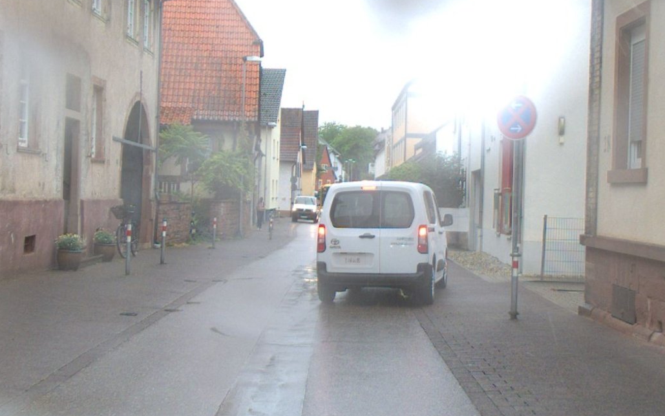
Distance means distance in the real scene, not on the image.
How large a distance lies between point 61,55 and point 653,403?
46.1 feet

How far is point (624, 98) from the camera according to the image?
13433mm

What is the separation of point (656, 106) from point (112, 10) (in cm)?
1470

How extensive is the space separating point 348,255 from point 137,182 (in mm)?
14855

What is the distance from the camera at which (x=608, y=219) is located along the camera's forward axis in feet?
45.6

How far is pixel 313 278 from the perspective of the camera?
15.5 meters

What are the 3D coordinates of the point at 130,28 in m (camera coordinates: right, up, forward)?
(-4.99, 4.24, 25.78)

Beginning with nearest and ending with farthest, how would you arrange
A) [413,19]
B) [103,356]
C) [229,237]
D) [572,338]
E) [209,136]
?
[103,356]
[572,338]
[413,19]
[229,237]
[209,136]

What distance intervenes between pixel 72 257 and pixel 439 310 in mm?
7368

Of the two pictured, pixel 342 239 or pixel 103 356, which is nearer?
pixel 103 356

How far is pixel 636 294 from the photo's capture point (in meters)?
12.6

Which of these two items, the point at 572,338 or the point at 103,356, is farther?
the point at 572,338

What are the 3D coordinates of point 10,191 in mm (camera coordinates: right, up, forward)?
(-5124, 240, 16564)

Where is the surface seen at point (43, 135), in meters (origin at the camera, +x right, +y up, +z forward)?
(-5.07, 1.21, 18.28)

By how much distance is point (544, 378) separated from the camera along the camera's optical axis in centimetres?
927

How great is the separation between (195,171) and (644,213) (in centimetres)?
2868

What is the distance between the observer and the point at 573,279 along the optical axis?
22.1 m

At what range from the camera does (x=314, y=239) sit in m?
15.5

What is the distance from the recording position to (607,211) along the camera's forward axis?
13958 millimetres

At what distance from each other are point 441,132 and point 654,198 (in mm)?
47321

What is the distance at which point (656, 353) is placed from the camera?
1082 cm

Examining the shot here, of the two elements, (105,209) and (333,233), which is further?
(105,209)

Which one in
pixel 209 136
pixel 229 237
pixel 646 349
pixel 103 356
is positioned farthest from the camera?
pixel 209 136
